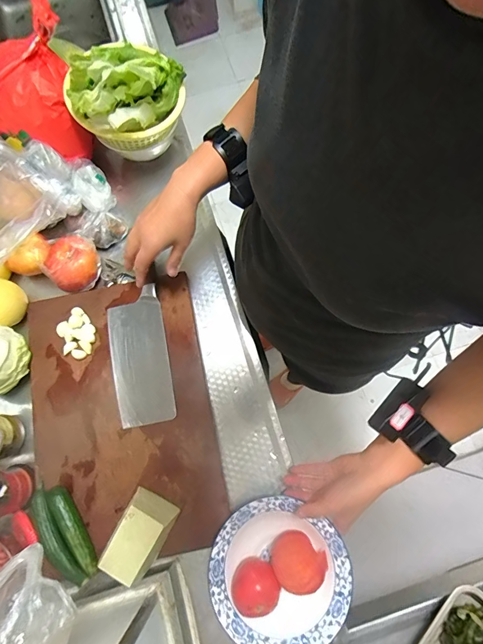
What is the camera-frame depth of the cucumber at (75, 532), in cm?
48.4
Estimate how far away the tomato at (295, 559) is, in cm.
46.1
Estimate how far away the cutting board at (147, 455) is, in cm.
53.5
